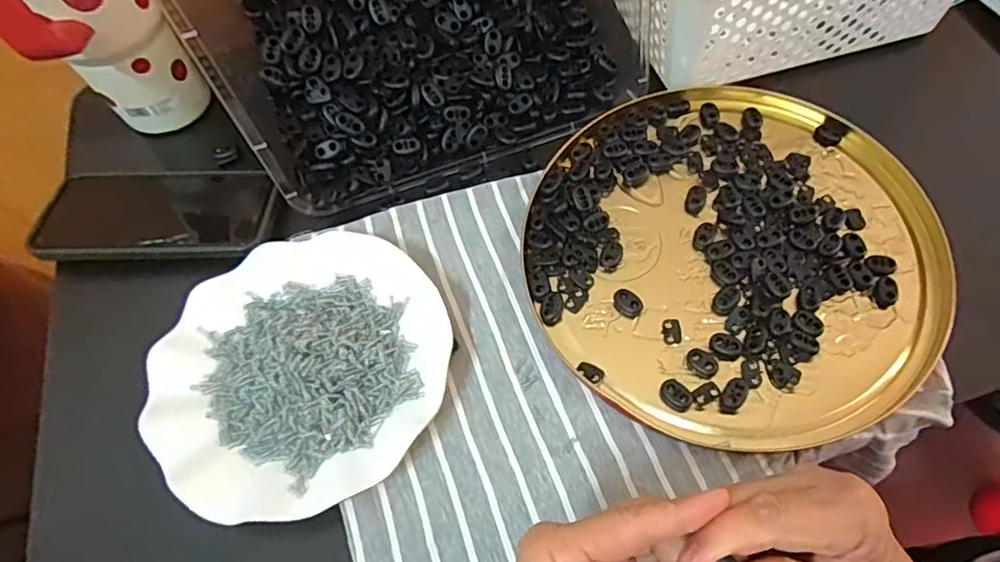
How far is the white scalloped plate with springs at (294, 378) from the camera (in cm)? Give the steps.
Edges: (145, 376), (448, 376)
Actual size ≈ 19.4 cm
Size in pixels = 448 - 145 = 303 px
Focal length ≈ 580 px
Depth = focal length × actual size / size in pixels = 580 × 19.4 / 303 = 37.1 cm
